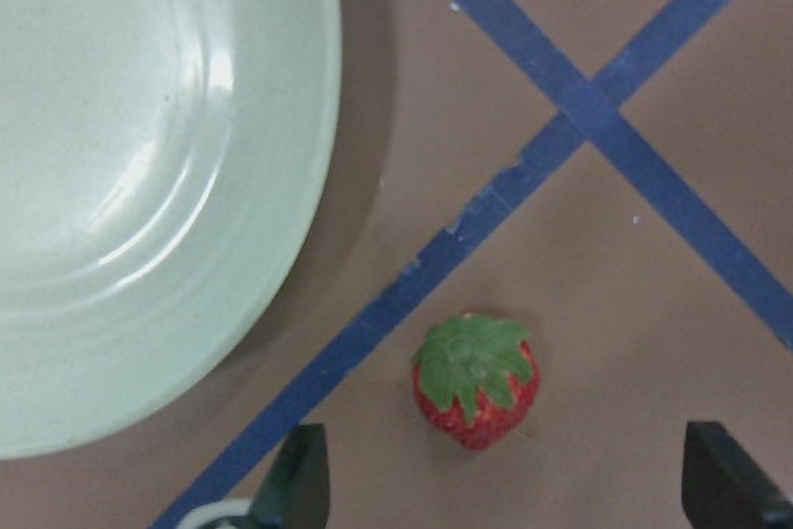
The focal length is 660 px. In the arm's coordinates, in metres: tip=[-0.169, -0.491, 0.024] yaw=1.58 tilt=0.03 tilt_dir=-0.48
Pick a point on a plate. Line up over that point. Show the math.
Plate: at (170, 80)
Going straight down, the gripper lands at: (503, 447)
Error right in the picture ≈ -0.078 m
Error up in the picture ≈ 0.089 m
Picture right, in the arm's axes = (cos(yaw), sin(yaw)) = (cos(1.58), sin(1.58)) = (-0.009, 1.000)
Picture up, in the arm's axes = (-sin(yaw), cos(yaw)) = (-1.000, -0.009)
Move = error right × picture right + error up × picture up = -0.078 × (-0.009, 1.000) + 0.089 × (-1.000, -0.009) = (-0.088, -0.079) m
Target = tip + move = (-0.169, -0.491) + (-0.088, -0.079) = (-0.257, -0.570) m
Length of the move = √((-0.088)² + (-0.079)²) = 0.118 m
Already lined up (within 0.02 m)? 0.118 ≥ 0.02, so no
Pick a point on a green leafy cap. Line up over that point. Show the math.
Green leafy cap: at (471, 352)
Going straight down, the gripper lands at: (503, 447)
Error right in the picture ≈ -0.008 m
Error up in the picture ≈ 0.025 m
Picture right, in the arm's axes = (cos(yaw), sin(yaw)) = (cos(1.58), sin(1.58)) = (-0.009, 1.000)
Picture up, in the arm's axes = (-sin(yaw), cos(yaw)) = (-1.000, -0.009)
Move = error right × picture right + error up × picture up = -0.008 × (-0.009, 1.000) + 0.025 × (-1.000, -0.009) = (-0.025, -0.008) m
Target = tip + move = (-0.169, -0.491) + (-0.025, -0.008) = (-0.194, -0.499) m
Length of the move = √((-0.025)² + (-0.008)²) = 0.026 m
Already lined up (within 0.02 m)? 0.026 ≥ 0.02, so no
